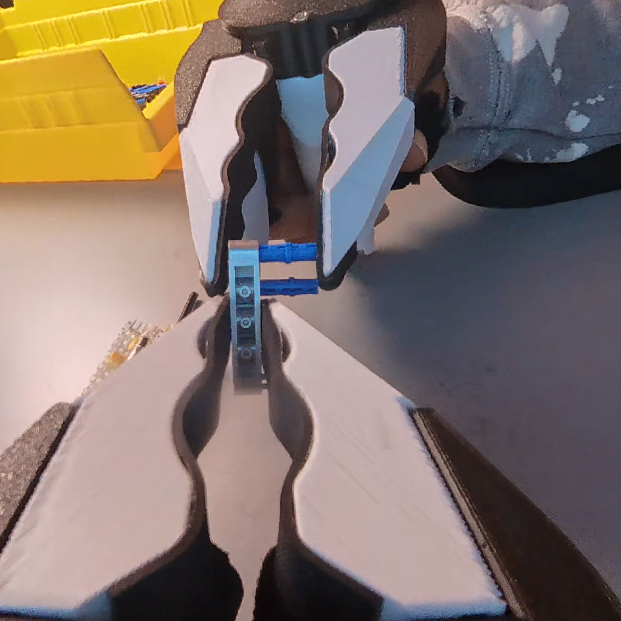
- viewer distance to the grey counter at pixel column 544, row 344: 25.3cm
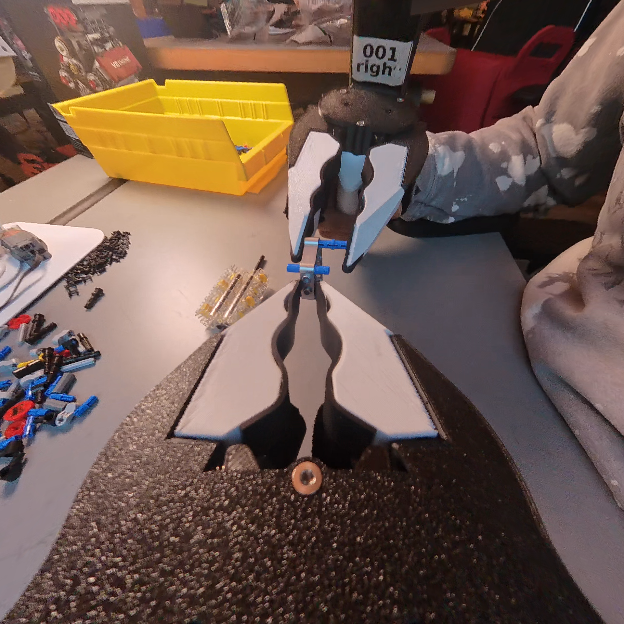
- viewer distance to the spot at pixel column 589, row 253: 21.4cm
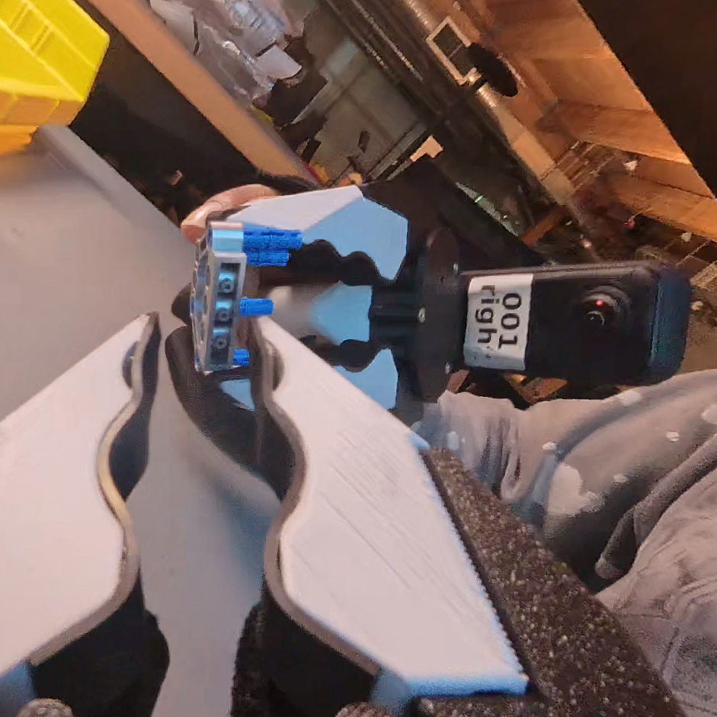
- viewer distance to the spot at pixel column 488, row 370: 29.1cm
